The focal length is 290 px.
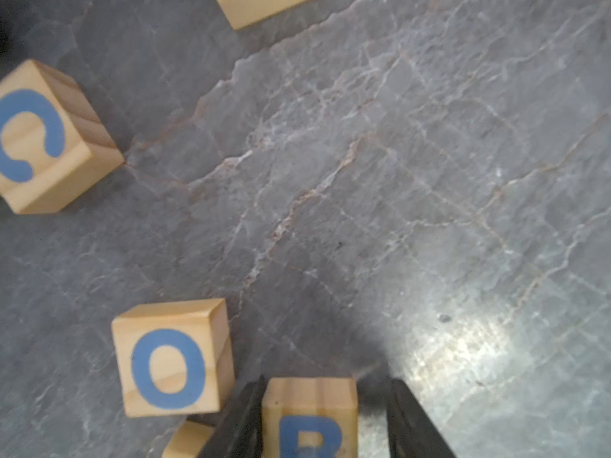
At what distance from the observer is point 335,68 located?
89 millimetres

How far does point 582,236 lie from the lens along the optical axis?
8.7cm

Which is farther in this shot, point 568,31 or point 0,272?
point 0,272

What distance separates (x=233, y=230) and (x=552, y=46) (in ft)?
0.360

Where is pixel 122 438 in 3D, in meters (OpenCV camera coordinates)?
(-0.065, 0.070, 0.105)

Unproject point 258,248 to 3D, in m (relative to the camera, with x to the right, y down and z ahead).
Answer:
(-0.015, 0.006, 0.096)

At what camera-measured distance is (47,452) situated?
0.108 meters

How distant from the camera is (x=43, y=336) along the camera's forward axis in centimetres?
10.4

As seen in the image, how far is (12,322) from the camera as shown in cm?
10.5

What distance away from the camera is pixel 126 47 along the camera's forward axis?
9.4 centimetres

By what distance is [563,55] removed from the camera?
0.272ft

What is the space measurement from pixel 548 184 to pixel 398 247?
0.049 metres

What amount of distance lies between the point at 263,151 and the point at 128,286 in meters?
0.063

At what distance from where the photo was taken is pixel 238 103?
92mm

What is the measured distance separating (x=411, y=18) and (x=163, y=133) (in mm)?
83

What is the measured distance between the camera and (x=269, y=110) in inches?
3.61

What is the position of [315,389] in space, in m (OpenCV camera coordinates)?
(0.003, 0.048, 0.092)

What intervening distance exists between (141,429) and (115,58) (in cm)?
11.8

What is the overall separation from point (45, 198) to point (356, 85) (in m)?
0.099
